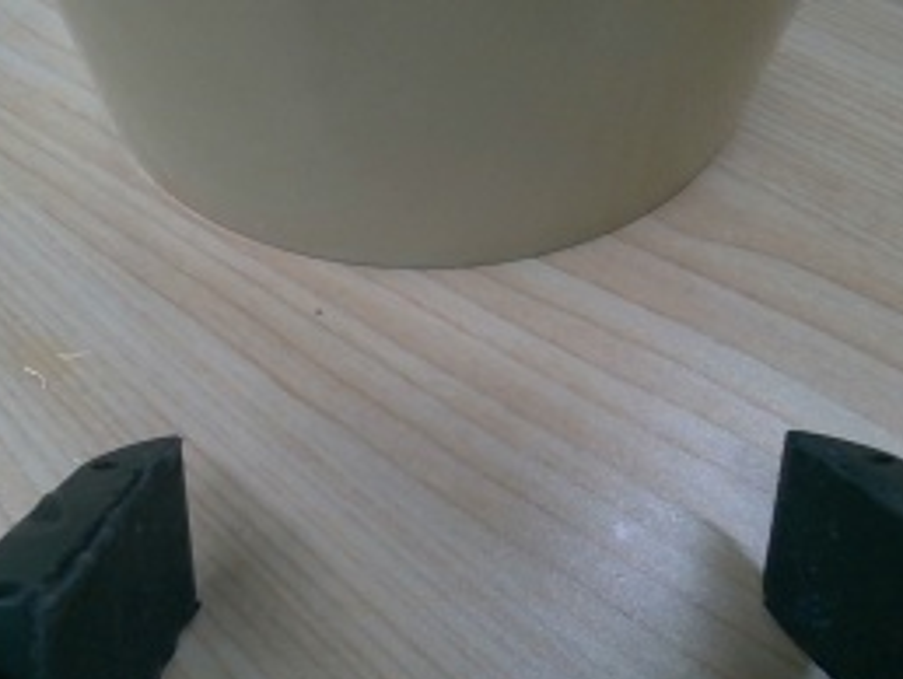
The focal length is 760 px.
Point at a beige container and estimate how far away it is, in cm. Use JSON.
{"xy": [393, 131], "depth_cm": 10.5}
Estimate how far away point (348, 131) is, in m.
0.11
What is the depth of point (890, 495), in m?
0.07
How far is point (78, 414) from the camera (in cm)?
11.6
